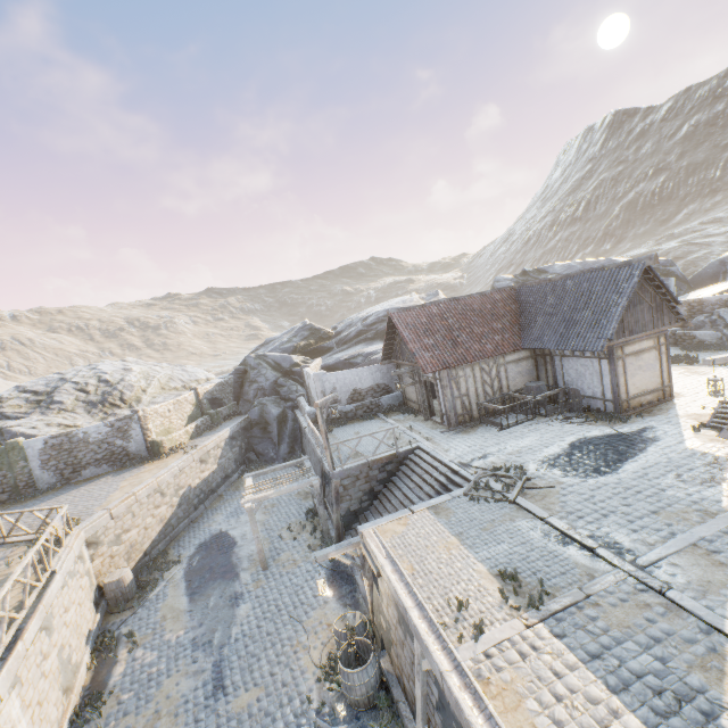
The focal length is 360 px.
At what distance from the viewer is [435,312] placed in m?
19.2

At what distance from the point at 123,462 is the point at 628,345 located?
27230mm

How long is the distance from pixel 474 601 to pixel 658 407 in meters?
12.7

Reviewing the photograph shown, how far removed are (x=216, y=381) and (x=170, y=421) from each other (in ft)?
33.5

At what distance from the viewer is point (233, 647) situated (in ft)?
37.6

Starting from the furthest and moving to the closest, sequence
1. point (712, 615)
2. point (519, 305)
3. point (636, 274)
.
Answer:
point (519, 305), point (636, 274), point (712, 615)

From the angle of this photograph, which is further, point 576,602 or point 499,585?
point 499,585

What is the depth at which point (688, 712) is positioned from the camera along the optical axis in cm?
491

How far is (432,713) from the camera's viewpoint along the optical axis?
7.12 metres

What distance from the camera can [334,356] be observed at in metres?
33.8

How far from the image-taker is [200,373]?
3766 centimetres

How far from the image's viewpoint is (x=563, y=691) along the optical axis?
546 centimetres

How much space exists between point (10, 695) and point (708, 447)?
19.4 meters

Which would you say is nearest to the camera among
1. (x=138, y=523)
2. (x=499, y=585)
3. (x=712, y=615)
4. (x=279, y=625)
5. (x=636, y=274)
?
(x=712, y=615)

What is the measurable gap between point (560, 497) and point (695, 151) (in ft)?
342

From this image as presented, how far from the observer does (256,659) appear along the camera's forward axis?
35.8 ft

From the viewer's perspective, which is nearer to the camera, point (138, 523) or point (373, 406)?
point (138, 523)

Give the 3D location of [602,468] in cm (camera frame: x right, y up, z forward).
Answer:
(739, -323, 1129)

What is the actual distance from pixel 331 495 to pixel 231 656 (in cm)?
657

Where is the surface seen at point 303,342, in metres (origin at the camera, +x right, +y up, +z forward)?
(-6.19, 2.14, 37.00)

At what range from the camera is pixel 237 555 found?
16359 mm

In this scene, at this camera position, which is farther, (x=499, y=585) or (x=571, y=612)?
(x=499, y=585)

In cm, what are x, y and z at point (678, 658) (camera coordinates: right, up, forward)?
(483, -452, 559)
